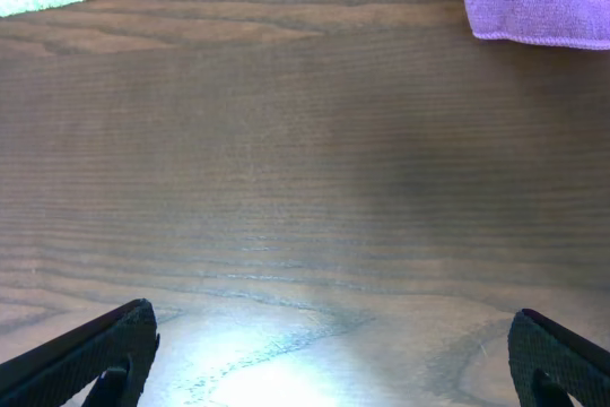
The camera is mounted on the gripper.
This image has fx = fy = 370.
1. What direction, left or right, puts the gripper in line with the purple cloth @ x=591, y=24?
For the purple cloth @ x=591, y=24, it's right.
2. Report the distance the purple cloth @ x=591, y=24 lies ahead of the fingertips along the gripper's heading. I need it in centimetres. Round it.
The purple cloth @ x=591, y=24 is 16 centimeters ahead.
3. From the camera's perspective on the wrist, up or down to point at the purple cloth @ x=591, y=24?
Up.
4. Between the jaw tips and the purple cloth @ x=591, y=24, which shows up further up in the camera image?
The purple cloth @ x=591, y=24 is further up in the camera image.
